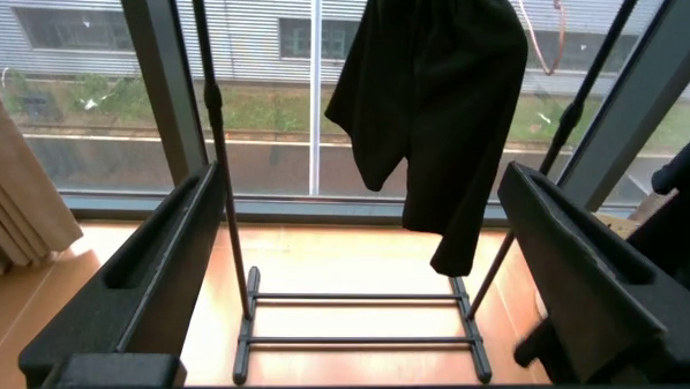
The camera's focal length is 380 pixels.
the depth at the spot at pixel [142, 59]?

around 0.975m

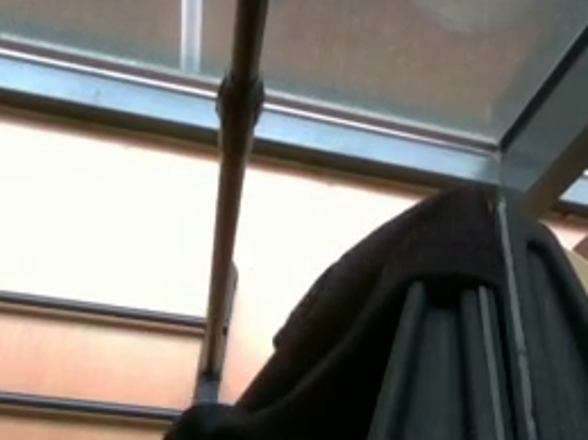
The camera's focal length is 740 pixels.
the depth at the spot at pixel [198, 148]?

around 1.400m

